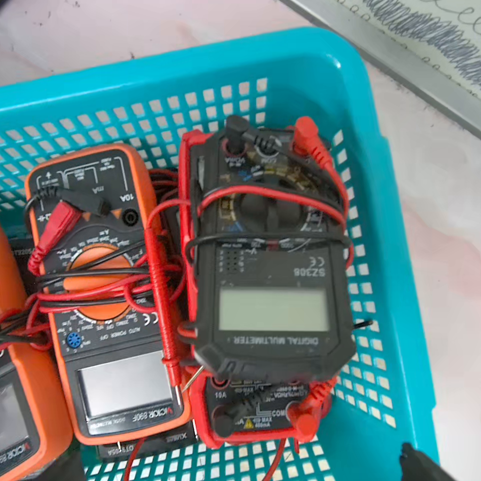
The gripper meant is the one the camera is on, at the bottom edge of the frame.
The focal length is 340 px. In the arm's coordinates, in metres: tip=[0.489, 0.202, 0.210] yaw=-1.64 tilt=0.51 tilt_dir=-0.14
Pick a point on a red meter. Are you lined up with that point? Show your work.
Red meter: pixel (254, 419)
Where the gripper would land: (230, 388)
Offset right in the image ~ 0.013 m
Offset up in the image ~ -0.015 m
Image right, in the arm's axes = (cos(yaw), sin(yaw)) = (cos(-1.64), sin(-1.64)) = (-0.069, -0.998)
Image up, in the arm's axes = (-sin(yaw), cos(yaw)) = (0.998, -0.069)
Move = offset right * image right + offset up * image up = 0.013 * (-0.069, -0.998) + (-0.015) * (0.998, -0.069) = (-0.016, -0.012) m
Goal = tip + move = (0.489, 0.202) + (-0.016, -0.012) = (0.473, 0.190) m
Length of the move = sqrt((-0.016)**2 + (-0.012)**2) = 0.02000 m
Lined up (within 0.02 m)? 0.02000 >= 0.02, so no
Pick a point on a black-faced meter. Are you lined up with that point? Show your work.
Black-faced meter: pixel (270, 279)
Where the gripper would land: (230, 388)
Offset right in the image ~ 0.015 m
Offset up in the image ~ 0.054 m
Image right, in the arm's axes = (cos(yaw), sin(yaw)) = (cos(-1.64), sin(-1.64)) = (-0.069, -0.998)
Image up, in the arm's axes = (-sin(yaw), cos(yaw)) = (0.998, -0.069)
Move = offset right * image right + offset up * image up = 0.015 * (-0.069, -0.998) + 0.054 * (0.998, -0.069) = (0.053, -0.019) m
Goal = tip + move = (0.489, 0.202) + (0.053, -0.019) = (0.542, 0.183) m
Length of the move = sqrt(0.053**2 + (-0.019)**2) = 0.056 m
Lined up (within 0.02 m)? 0.056 >= 0.02, so no
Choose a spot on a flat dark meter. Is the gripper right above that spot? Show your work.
Flat dark meter: pixel (144, 448)
Where the gripper would land: (230, 388)
Offset right in the image ~ -0.062 m
Offset up in the image ~ -0.059 m
Image right, in the arm's axes = (cos(yaw), sin(yaw)) = (cos(-1.64), sin(-1.64)) = (-0.069, -0.998)
Image up, in the arm's axes = (-sin(yaw), cos(yaw)) = (0.998, -0.069)
Move = offset right * image right + offset up * image up = -0.062 * (-0.069, -0.998) + (-0.059) * (0.998, -0.069) = (-0.055, 0.066) m
Goal = tip + move = (0.489, 0.202) + (-0.055, 0.066) = (0.434, 0.268) m
Length of the move = sqrt((-0.055)**2 + 0.066**2) = 0.086 m
Lined up (within 0.02 m)? 0.086 >= 0.02, so no
